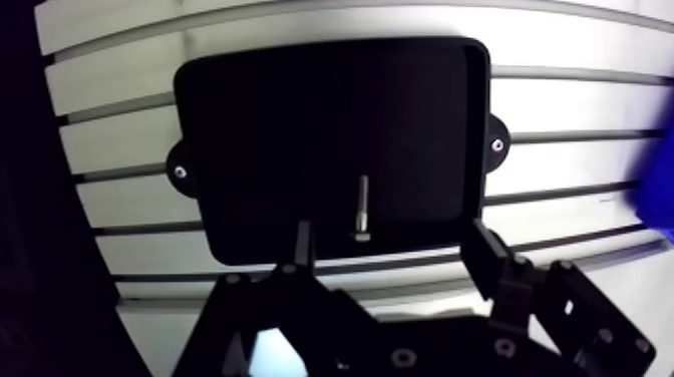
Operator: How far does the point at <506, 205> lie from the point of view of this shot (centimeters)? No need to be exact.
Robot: 28
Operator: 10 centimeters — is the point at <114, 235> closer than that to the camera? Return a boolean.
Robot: False
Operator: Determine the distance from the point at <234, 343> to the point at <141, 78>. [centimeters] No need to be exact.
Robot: 21
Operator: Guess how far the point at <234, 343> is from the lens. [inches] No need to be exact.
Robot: 4
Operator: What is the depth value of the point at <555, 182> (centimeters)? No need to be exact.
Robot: 27
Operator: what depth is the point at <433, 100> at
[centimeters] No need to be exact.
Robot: 24
